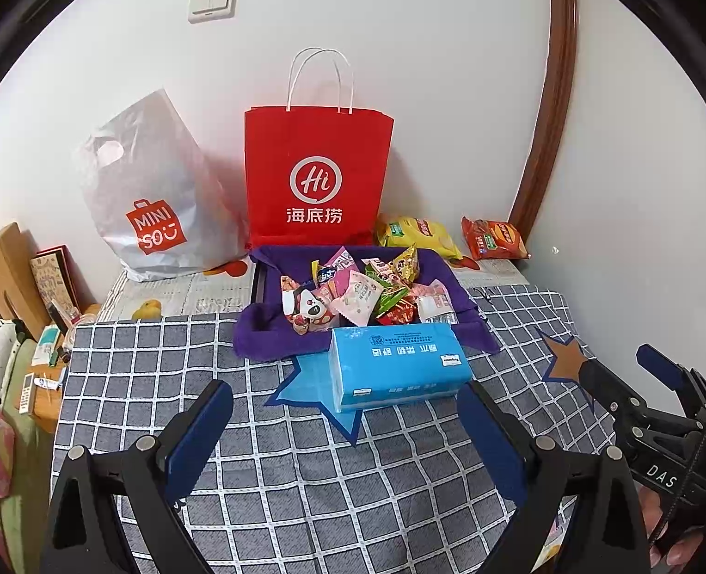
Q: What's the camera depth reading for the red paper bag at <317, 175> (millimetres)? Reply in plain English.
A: From where the picture was taken, the red paper bag at <317, 175> is about 435 millimeters away.
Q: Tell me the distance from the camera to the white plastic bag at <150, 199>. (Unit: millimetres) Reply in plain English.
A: Seen from the camera, the white plastic bag at <150, 199> lies at a depth of 334 millimeters.
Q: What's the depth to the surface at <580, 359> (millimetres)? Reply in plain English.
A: In this image, the depth of the surface at <580, 359> is roughly 400 millimeters.
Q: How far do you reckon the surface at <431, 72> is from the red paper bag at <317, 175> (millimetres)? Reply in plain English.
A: Measured point to point, the surface at <431, 72> and the red paper bag at <317, 175> are 354 millimeters apart.
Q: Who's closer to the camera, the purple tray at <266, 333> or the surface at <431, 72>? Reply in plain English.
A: Depth-wise, of the purple tray at <266, 333> and the surface at <431, 72>, the nearer is the purple tray at <266, 333>.
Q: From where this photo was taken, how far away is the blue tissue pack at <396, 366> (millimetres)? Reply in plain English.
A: The camera is separated from the blue tissue pack at <396, 366> by 296 millimeters.
